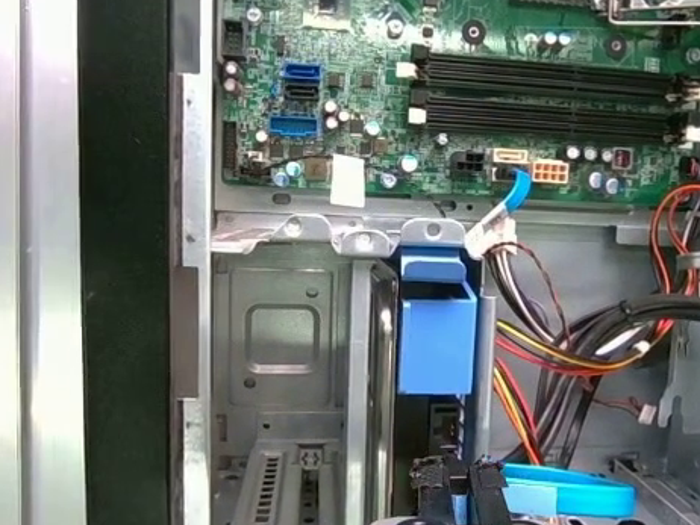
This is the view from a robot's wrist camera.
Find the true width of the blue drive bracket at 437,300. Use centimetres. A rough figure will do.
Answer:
About 2 centimetres.
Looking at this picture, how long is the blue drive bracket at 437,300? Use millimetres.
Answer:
About 41 millimetres.
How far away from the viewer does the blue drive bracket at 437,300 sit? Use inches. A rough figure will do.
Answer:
About 6 inches.
